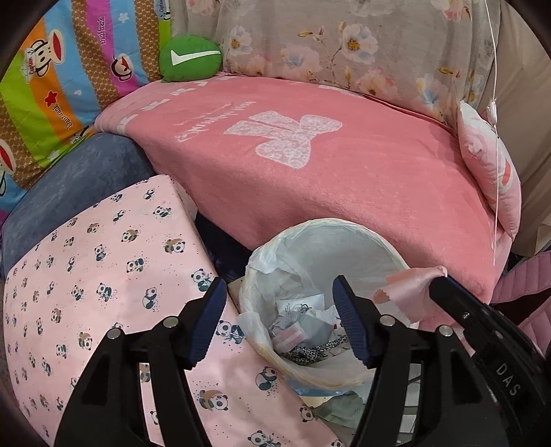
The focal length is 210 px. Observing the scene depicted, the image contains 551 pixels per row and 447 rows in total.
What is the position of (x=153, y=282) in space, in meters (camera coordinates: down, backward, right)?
(0.082, -0.257, -0.183)

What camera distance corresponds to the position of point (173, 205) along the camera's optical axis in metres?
0.354

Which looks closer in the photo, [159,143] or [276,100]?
[159,143]

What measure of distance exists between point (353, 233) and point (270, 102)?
492 millimetres

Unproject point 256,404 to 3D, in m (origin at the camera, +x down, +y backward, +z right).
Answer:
(0.199, -0.171, -0.026)

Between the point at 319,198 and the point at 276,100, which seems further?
the point at 276,100

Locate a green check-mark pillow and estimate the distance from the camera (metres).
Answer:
(189, 58), 0.764 metres

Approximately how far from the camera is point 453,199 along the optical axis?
352mm

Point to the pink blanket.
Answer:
[310, 165]

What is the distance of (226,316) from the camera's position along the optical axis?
240 mm

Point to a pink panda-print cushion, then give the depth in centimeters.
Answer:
(103, 282), 24.2 centimeters

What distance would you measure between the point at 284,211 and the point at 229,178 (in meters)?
0.132

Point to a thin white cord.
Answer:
(494, 113)

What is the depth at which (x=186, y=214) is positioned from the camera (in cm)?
35.2

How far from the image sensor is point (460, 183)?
15.38 inches

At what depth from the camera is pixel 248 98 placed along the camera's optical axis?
23.90 inches

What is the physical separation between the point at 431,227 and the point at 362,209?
139mm

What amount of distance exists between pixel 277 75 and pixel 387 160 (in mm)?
760

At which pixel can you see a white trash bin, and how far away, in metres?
(362, 248), 0.340 metres

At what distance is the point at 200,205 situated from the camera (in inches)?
21.21

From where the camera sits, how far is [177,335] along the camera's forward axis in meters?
0.070

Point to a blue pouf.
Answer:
(79, 186)

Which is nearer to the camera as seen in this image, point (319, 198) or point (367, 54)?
point (319, 198)
